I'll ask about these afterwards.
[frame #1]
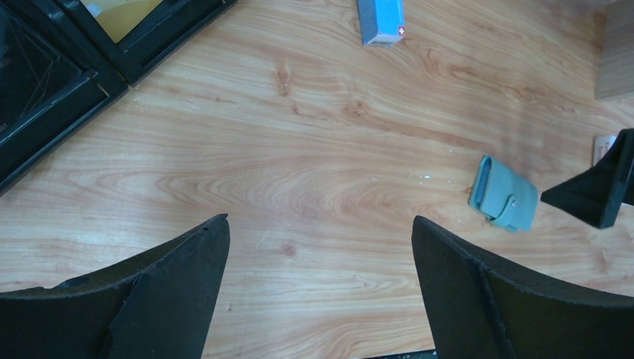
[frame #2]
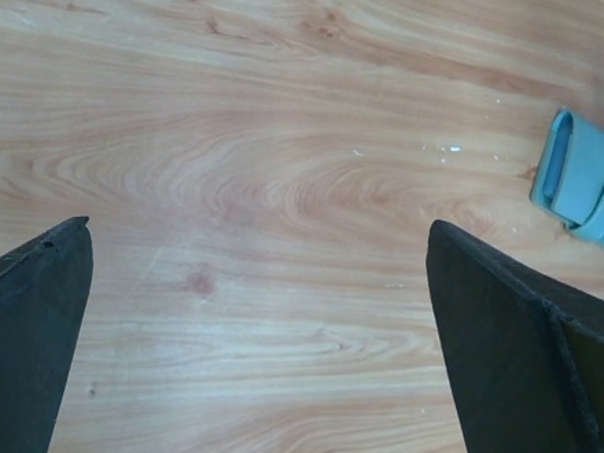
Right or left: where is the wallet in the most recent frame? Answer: right
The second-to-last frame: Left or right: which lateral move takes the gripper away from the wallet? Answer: left
